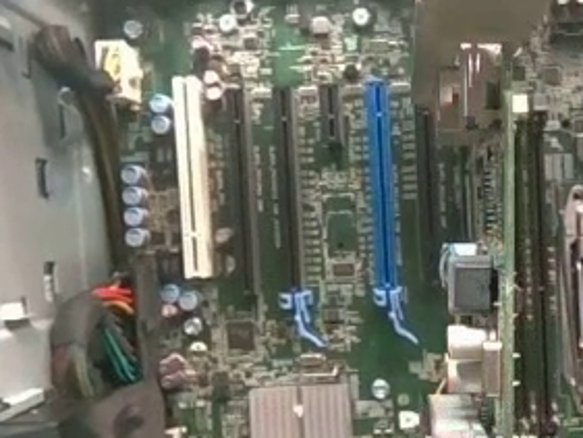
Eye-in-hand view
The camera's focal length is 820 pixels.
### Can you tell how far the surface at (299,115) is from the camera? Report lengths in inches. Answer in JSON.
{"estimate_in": 14.6}

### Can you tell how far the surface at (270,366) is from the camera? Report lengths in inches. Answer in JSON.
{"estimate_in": 14.5}

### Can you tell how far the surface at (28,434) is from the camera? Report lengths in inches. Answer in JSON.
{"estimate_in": 10.0}

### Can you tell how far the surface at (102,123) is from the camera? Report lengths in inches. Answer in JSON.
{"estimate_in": 14.5}

